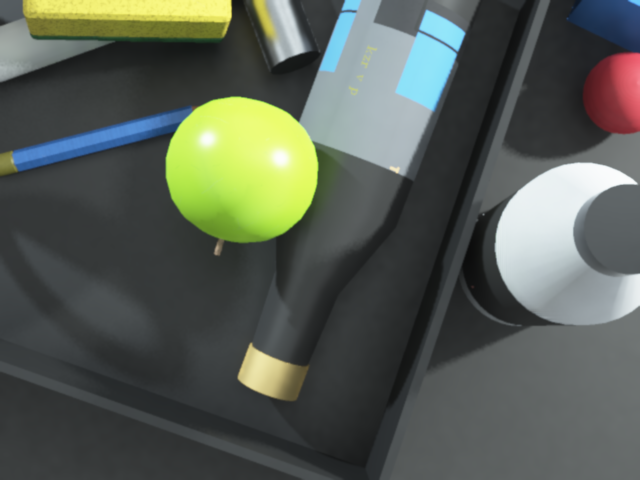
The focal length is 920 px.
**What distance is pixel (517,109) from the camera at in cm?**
47.2 centimeters

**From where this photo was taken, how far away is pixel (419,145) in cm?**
41.7 centimeters

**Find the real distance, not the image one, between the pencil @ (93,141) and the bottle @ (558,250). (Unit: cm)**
24.2 centimeters

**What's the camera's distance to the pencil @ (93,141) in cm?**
45.6 centimeters

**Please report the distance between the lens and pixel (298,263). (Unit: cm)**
41.8 centimeters

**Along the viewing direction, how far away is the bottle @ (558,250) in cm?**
32.5 centimeters

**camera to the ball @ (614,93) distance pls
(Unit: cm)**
43.6 centimeters

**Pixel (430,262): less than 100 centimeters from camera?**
yes

